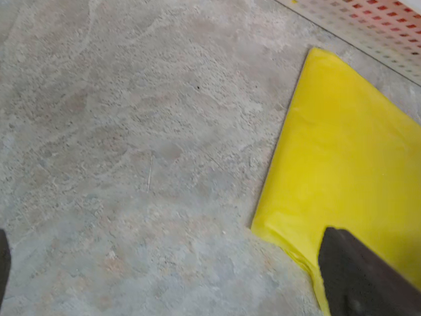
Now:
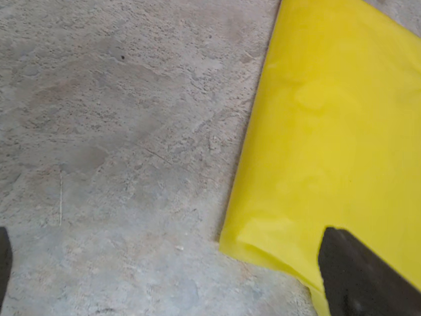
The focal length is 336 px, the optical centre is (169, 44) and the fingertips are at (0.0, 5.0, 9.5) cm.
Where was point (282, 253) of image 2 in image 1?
[296, 242]
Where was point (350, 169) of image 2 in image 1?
[347, 194]
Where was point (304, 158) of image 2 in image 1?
[315, 181]
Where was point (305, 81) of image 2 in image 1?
[317, 123]
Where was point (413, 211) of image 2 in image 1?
[393, 240]
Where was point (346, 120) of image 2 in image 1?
[346, 159]
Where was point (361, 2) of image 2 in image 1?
[359, 77]
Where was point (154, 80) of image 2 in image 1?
[217, 108]
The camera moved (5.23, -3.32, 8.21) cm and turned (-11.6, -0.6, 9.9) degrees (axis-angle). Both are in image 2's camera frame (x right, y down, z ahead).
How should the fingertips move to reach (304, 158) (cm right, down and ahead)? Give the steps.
Match in image 1: (315, 181)
Lens distortion: small
Without the rotation = (315, 181) rotated by (11.6, 0.6, -9.9) degrees = (326, 82)
Disparity in y = 82 − 158 = -76 px
Pixels from centre = 82 − 44 = 38 px
Depth = (focal length × move down − pixels from centre × move ahead) / disparity = (336 × (-3.32) − 38 × 8.21) / (-76) = (-1115.52 − 311.98) / (-76) = -1427.5 / (-76) = 18.8 cm
Right of the camera ≈ 7.5 cm
Down from the camera ≈ 6.0 cm
Offset = (right, down, depth) − fingertips = (7.5, 6.0, 18.8) − (0.0, 5.0, 9.5) = (7.5, 1.0, 9.3) cm
Would closing now pinch that exact spot? no
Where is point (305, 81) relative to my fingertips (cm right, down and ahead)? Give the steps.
Match in image 1: (317, 123)
Lens distortion: small, but non-square pixels can throw off triangulation
Estimated depth ≈ 20.3 cm
Right of the camera = (x − centre x) × depth / focal length = (305 − 169) × 20.3 / 336 = 8.2 cm
Down from the camera = (y − centre y) × depth / focal length = (81 − 44) × 20.3 / 336 = 2.2 cm
Offset = (right, down, depth) − fingertips = (8.2, 2.2, 20.3) − (0.0, 5.0, 9.5) = (8.2, -2.8, 10.8) cm
Would closing now pinch that exact spot? no
